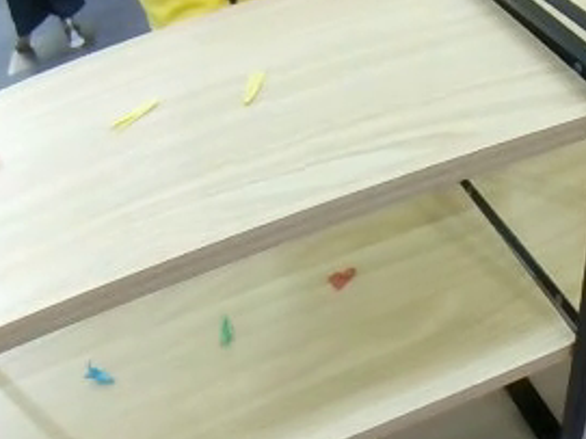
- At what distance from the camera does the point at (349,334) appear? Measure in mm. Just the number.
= 505
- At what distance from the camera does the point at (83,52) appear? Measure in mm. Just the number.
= 3154
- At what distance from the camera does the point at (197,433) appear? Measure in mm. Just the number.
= 471
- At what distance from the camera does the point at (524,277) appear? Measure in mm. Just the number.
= 511
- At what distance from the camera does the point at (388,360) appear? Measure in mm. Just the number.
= 485
